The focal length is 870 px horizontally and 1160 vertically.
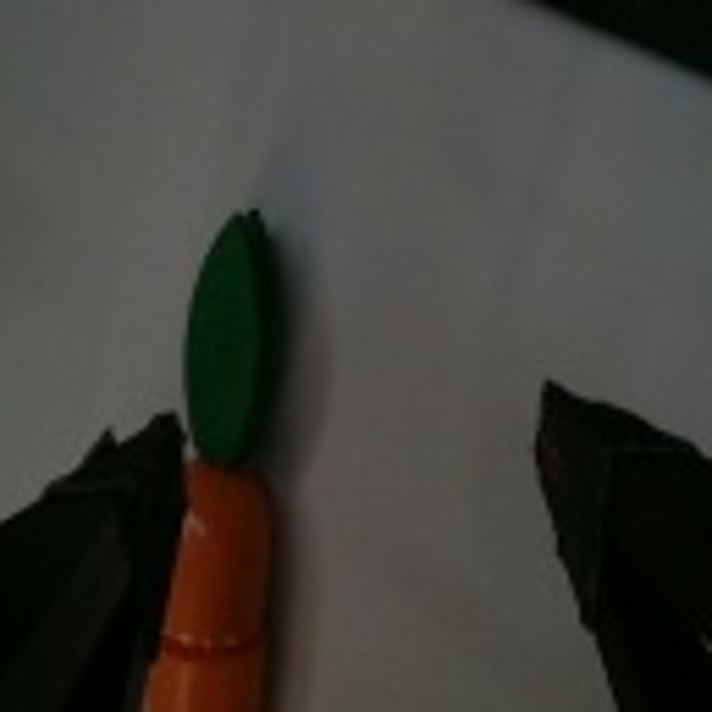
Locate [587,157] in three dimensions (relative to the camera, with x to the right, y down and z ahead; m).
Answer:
(0.066, -0.042, 0.249)

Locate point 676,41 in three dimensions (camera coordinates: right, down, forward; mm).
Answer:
(88, -65, 241)

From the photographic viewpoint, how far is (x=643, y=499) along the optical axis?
4.33 inches

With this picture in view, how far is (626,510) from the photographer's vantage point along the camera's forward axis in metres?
0.12

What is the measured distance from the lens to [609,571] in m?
0.13

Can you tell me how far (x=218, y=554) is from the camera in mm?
276

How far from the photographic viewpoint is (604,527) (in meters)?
0.12

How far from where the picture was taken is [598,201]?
247 mm

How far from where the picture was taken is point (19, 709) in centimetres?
7.9

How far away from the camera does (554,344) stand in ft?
0.83
